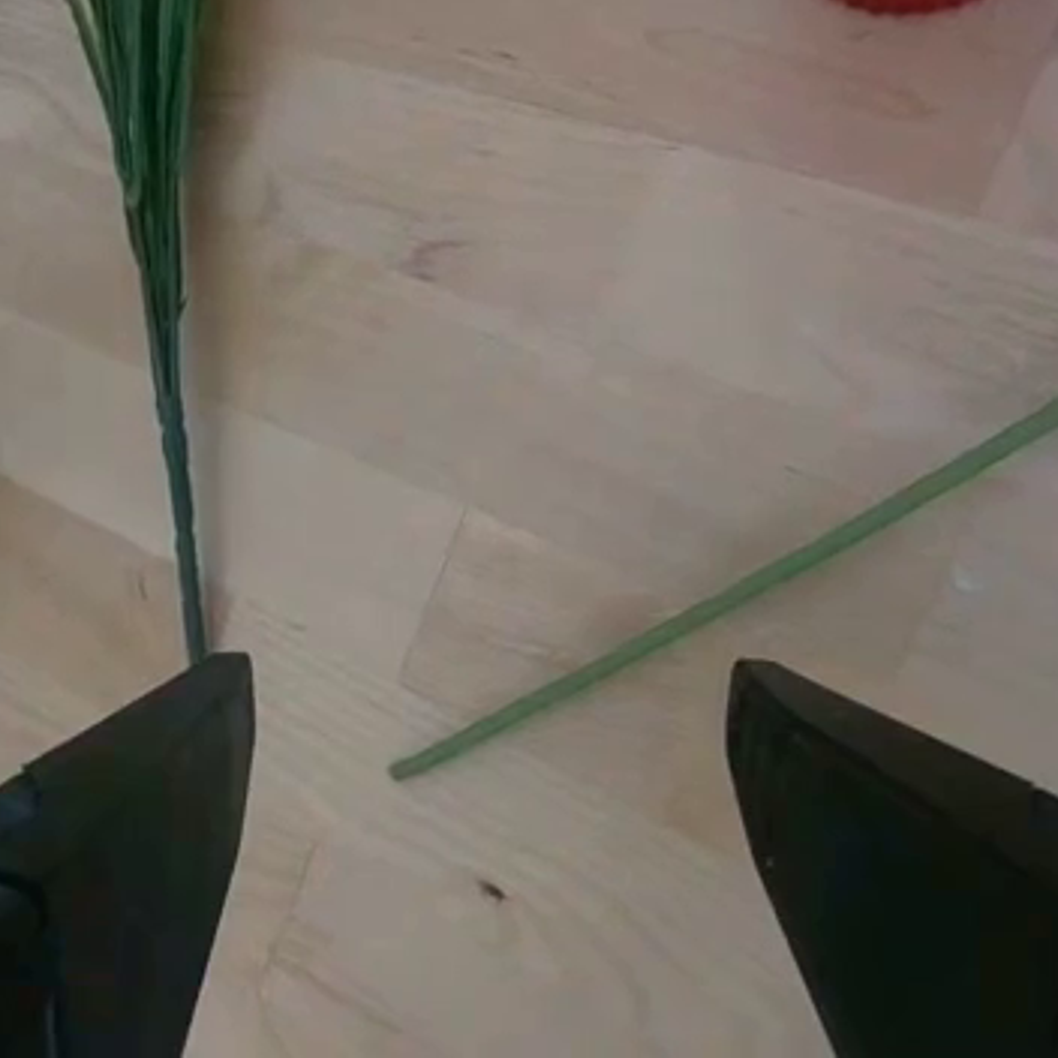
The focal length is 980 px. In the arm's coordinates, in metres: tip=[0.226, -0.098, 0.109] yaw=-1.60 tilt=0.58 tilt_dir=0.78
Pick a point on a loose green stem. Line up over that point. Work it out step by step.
Loose green stem: at (761, 578)
Where the gripper would land: (683, 621)
Error right in the image ≈ 0.017 m
Error up in the image ≈ 0.009 m
Image right, in the arm's axes = (cos(yaw), sin(yaw)) = (cos(-1.60), sin(-1.60)) = (-0.029, -1.000)
Image up, in the arm's axes = (-sin(yaw), cos(yaw)) = (1.000, -0.029)
Move = error right × image right + error up × image up = 0.017 × (-0.029, -1.000) + 0.009 × (1.000, -0.029) = (0.009, -0.017) m
New position = tip + move = (0.226, -0.098) + (0.009, -0.017) = (0.235, -0.115) m
Distance to move = √(0.009² + (-0.017)²) = 0.019 m
Lined up to begin with (within 0.02 m)? 0.019 < 0.02, so yes
